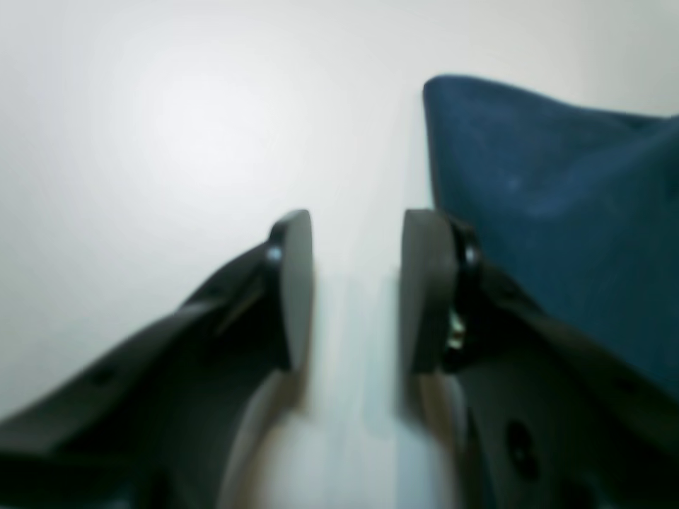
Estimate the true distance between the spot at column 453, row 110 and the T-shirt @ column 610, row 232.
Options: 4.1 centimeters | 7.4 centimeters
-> 7.4 centimeters
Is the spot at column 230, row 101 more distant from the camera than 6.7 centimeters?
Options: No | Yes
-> Yes
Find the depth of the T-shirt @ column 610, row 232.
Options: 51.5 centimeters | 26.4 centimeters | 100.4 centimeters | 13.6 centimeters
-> 13.6 centimeters
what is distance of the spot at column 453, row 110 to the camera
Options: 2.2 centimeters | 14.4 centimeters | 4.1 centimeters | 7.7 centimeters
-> 14.4 centimeters
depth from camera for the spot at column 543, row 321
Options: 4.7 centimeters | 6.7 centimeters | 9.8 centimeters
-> 6.7 centimeters
